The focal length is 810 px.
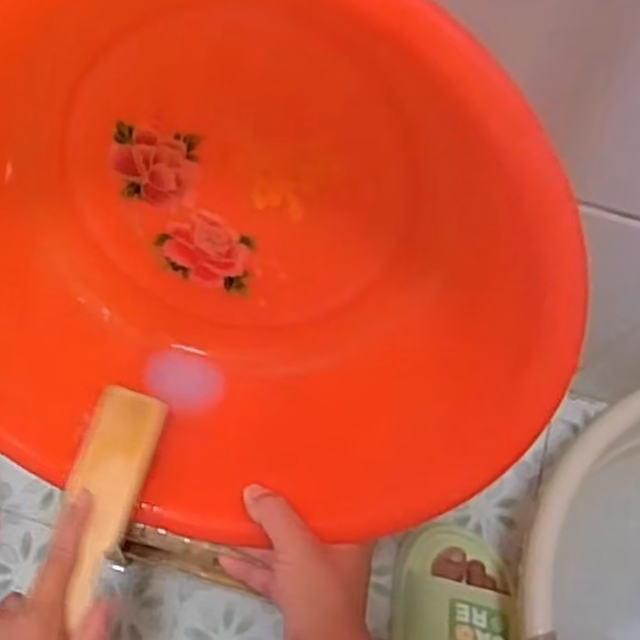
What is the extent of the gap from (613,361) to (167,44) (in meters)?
0.545

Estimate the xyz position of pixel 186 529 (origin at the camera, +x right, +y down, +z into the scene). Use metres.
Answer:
(-0.085, 0.134, 0.503)

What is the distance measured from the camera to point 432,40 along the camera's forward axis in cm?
29.4

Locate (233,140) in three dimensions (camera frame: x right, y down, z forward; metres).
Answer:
(-0.052, -0.105, 0.475)

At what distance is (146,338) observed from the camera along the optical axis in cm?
56.6

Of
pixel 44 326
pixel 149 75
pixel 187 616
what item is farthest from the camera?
pixel 187 616

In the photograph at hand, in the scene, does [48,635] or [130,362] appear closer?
[48,635]

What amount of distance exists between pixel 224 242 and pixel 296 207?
0.056m

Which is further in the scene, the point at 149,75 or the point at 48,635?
the point at 149,75

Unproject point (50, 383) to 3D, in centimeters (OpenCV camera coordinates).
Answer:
(-18.5, 4.3, 53.4)

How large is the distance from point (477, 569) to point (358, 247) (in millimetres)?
405

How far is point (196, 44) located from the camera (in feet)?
1.482

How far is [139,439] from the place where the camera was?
1.623 feet

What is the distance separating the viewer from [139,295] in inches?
21.82

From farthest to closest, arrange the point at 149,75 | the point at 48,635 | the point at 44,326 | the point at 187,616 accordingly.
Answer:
the point at 187,616 → the point at 44,326 → the point at 149,75 → the point at 48,635

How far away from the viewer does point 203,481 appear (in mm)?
520

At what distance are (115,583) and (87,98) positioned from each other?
1.556 feet

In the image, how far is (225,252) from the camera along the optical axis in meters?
0.521

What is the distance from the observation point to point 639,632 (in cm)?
74.9

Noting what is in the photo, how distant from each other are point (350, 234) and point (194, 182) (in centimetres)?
9.9

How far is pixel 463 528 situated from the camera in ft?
2.647

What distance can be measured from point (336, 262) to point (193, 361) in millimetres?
133

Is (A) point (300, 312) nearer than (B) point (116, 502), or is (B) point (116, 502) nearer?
(B) point (116, 502)
